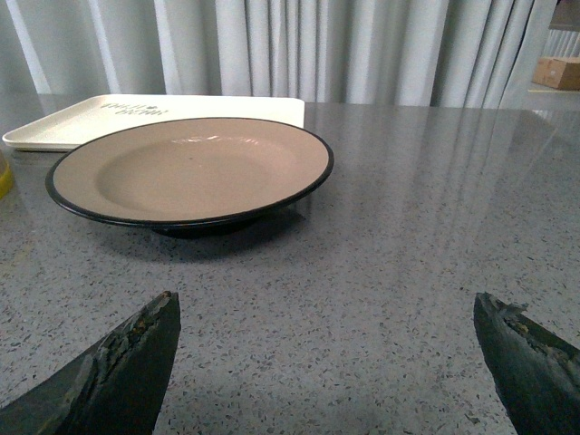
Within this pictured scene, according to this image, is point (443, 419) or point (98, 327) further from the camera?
point (98, 327)

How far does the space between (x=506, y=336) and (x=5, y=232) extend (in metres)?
0.343

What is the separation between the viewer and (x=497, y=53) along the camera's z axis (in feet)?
2.018

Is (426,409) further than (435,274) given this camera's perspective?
No

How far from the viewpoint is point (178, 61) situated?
664 millimetres

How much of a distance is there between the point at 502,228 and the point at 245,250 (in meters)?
0.211

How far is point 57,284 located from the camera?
0.759 ft

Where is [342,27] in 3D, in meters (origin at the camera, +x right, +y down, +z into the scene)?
(0.091, -0.343, 0.632)

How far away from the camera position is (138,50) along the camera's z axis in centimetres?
68.9

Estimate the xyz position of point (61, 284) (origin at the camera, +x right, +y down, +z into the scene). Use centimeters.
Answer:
(-14.8, 4.0, 23.1)

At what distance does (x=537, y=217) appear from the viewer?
312mm

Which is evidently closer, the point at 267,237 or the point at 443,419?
the point at 443,419

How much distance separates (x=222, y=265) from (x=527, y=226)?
25.2 centimetres

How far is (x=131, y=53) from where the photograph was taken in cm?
68.5

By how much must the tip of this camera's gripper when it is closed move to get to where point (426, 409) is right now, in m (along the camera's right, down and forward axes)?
(0.053, 0.061, 0.060)

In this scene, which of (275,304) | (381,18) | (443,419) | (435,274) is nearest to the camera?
(443,419)

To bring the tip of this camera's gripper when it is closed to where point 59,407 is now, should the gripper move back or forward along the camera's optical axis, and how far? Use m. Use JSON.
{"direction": "back", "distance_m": 0.041}

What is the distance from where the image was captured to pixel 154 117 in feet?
1.890

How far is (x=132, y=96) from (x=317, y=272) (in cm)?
60.1

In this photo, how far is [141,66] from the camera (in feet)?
2.311

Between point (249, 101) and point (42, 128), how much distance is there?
1.065 feet

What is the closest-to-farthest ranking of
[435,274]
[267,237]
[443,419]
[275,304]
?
[443,419], [275,304], [435,274], [267,237]

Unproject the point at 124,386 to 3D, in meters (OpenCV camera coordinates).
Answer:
(-0.033, 0.033, 0.072)

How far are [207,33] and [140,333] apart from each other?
712 mm

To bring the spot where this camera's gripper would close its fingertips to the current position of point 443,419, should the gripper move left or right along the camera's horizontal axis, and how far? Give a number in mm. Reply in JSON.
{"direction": "right", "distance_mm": 59}

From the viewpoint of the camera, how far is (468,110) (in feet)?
2.105

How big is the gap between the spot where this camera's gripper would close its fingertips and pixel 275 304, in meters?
0.120
